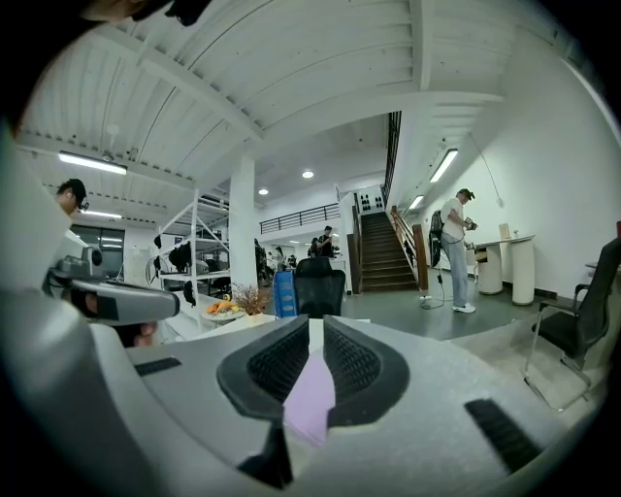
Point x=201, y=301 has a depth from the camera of 176 centimeters.
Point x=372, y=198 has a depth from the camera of 759 centimeters.
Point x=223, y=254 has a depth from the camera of 660 centimeters.
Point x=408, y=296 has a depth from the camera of 217 centimeters.
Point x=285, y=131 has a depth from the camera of 157 centimeters.
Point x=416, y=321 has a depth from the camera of 131 centimeters.
